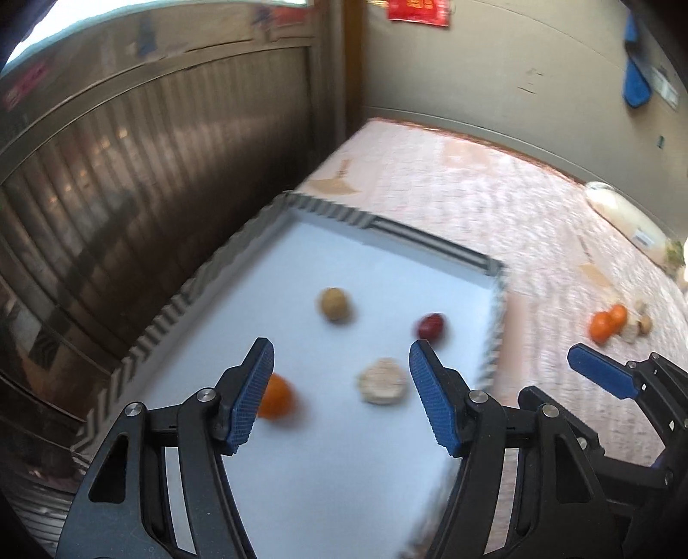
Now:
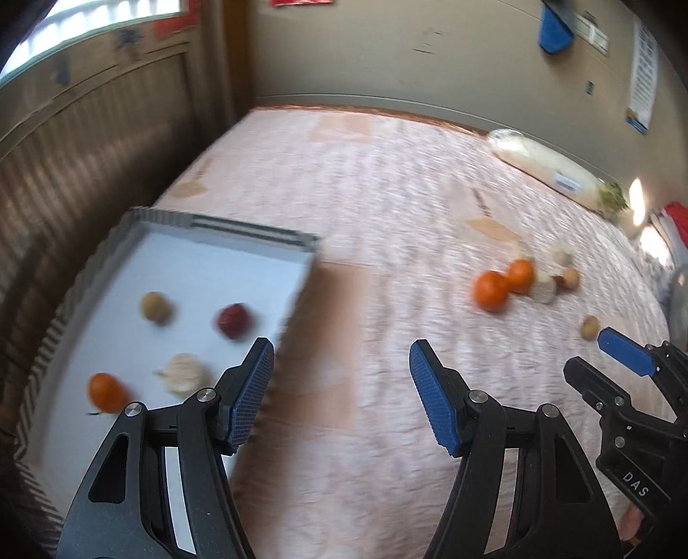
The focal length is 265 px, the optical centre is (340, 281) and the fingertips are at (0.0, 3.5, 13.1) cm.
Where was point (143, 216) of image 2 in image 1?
[303, 204]
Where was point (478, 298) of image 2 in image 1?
[592, 332]
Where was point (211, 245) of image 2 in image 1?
[383, 250]
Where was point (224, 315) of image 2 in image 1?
[425, 323]
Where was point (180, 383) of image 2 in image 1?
[386, 388]
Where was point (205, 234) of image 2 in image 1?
[380, 237]
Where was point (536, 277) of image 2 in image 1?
[627, 320]
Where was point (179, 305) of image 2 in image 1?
[360, 306]
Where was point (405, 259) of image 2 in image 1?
[545, 292]
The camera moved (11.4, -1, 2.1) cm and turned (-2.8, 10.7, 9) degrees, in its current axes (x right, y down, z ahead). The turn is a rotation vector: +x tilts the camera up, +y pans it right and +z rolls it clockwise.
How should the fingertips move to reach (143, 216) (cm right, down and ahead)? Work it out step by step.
In image 1: (303, 204)
Lens distortion: too large to triangulate
Depth by eye ≈ 22.8 cm
Right of the camera ≈ -21.8 cm
Down from the camera ≈ -7.2 cm
From the fingertips = (right, down, depth) - fingertips = (-21.8, -7.2, 22.8) - (0.0, 3.5, 13.1) = (-21.8, -10.7, 9.7) cm
Is that point where the fingertips would close? no
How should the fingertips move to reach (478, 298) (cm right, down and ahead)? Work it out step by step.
In image 1: (592, 332)
Lens distortion: too large to triangulate
Depth by eye ≈ 20.1 cm
Right of the camera ≈ 11.6 cm
Down from the camera ≈ 1.4 cm
From the fingertips = (right, down, depth) - fingertips = (11.6, 1.4, 20.1) - (0.0, 3.5, 13.1) = (11.6, -2.1, 7.0) cm
Is that point where the fingertips would close? no
